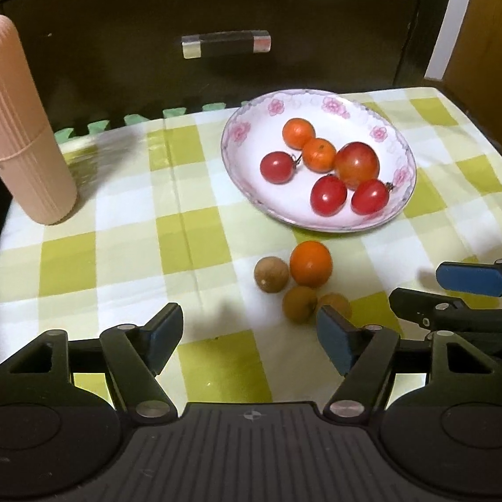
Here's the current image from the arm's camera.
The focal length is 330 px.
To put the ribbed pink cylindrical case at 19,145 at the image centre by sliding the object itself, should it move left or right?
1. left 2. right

2.

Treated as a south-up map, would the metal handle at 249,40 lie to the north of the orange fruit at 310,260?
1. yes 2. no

2.

